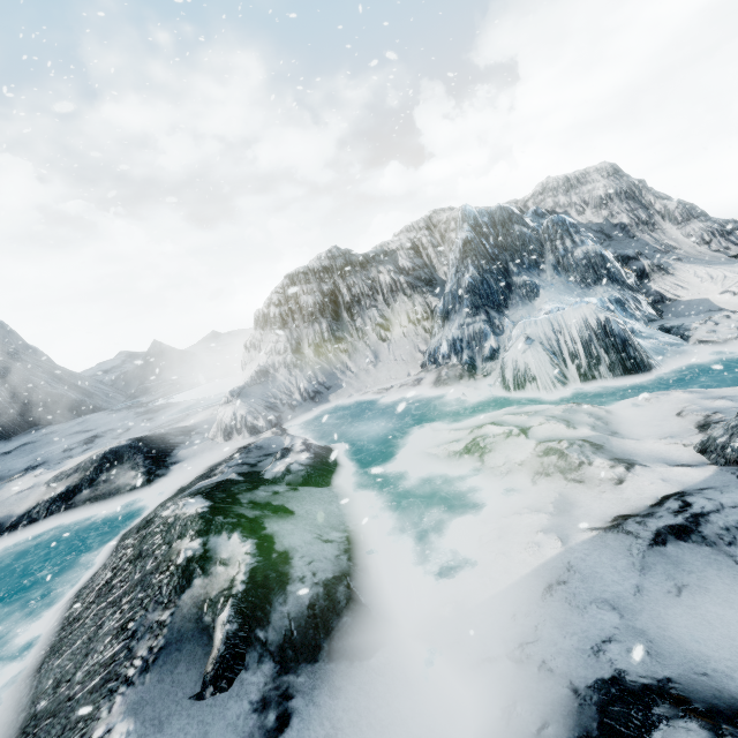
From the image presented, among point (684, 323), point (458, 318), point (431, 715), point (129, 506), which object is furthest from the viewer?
point (458, 318)

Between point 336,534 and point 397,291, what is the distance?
11.7 m

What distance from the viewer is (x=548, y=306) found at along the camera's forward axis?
34.4 feet

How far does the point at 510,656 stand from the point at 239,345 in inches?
1647

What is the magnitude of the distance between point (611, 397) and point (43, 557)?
460 inches

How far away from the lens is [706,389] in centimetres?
673

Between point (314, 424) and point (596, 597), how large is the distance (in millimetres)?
8113

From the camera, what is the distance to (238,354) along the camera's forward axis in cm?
3684

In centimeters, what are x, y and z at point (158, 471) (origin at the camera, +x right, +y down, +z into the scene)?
(-531, 258, 931)

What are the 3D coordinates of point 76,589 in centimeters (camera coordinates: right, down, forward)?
(-431, 326, 544)

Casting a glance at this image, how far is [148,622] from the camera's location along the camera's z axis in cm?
372

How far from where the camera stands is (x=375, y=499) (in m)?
5.85

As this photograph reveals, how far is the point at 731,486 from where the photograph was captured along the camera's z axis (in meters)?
3.71

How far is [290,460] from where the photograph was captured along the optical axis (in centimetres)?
703

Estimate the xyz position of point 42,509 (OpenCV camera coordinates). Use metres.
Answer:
(-7.77, 3.33, 8.77)

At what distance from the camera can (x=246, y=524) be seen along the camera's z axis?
4.76 meters

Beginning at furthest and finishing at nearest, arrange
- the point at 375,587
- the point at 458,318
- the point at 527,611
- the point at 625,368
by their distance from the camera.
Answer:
the point at 458,318
the point at 625,368
the point at 375,587
the point at 527,611

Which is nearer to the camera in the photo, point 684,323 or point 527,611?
point 527,611

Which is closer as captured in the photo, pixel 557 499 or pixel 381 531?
pixel 557 499

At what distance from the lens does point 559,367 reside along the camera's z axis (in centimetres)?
808

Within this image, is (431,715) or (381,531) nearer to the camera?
(431,715)

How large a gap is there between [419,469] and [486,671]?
3410 millimetres

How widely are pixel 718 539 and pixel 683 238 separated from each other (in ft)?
49.8
